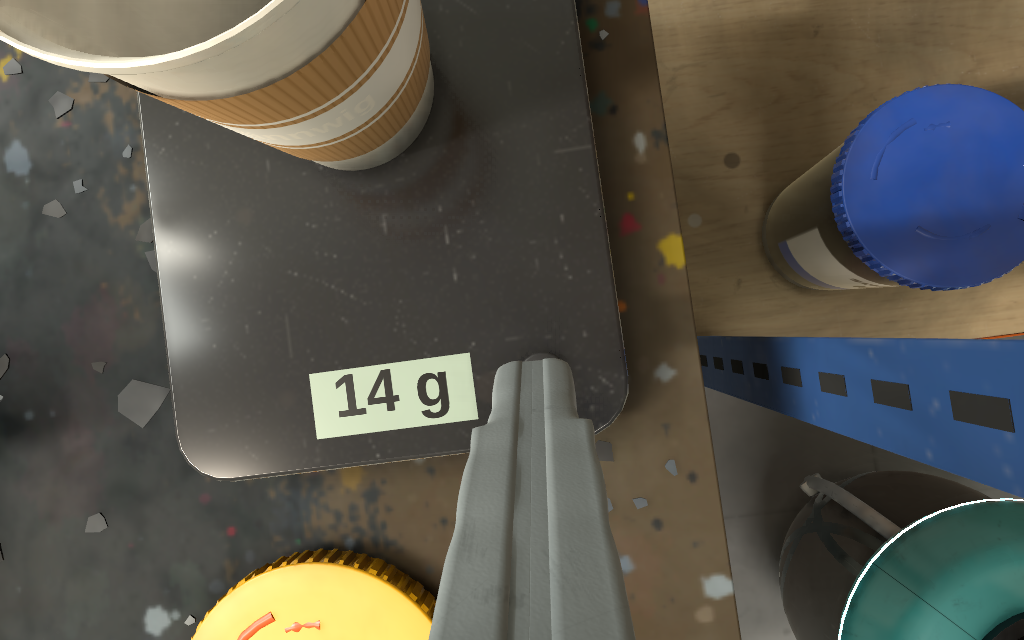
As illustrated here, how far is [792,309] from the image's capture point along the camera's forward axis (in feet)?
1.510

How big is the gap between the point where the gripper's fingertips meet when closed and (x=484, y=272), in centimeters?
5.4

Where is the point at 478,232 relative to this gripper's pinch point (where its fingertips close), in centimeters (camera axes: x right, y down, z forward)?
(-1.9, -5.1, 3.7)

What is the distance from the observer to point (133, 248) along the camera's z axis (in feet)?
0.764

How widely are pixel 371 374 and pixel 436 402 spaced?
2.6 centimetres

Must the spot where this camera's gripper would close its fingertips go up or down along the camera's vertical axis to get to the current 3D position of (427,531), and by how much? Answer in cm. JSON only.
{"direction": "down", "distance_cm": 6.3}

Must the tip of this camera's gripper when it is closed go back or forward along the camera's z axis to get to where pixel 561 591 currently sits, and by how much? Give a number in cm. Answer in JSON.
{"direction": "back", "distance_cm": 8.7}

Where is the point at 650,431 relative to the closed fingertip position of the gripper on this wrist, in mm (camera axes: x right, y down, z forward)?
(46, 23, 48)

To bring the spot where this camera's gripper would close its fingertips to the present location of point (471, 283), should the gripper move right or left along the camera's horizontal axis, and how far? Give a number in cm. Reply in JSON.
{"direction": "left", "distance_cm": 2.2}

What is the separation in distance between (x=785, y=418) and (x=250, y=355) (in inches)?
37.58

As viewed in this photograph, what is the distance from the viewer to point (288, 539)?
0.225 meters

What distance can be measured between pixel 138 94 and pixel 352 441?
0.156 m

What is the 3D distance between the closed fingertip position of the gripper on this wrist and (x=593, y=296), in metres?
0.049

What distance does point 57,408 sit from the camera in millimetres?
234

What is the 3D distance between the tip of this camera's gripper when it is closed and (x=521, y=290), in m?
0.047

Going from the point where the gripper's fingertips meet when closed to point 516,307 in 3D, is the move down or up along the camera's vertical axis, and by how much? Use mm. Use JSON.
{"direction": "up", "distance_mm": 24}

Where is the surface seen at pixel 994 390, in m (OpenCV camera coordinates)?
(0.117, 0.017, 0.137)

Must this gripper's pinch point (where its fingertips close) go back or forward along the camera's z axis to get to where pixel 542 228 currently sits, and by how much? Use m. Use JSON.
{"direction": "forward", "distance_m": 0.035}

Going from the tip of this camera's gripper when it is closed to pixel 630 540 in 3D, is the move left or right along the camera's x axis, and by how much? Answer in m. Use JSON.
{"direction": "right", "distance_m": 0.038}

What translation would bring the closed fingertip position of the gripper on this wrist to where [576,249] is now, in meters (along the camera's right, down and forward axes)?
(0.016, -0.045, 0.034)
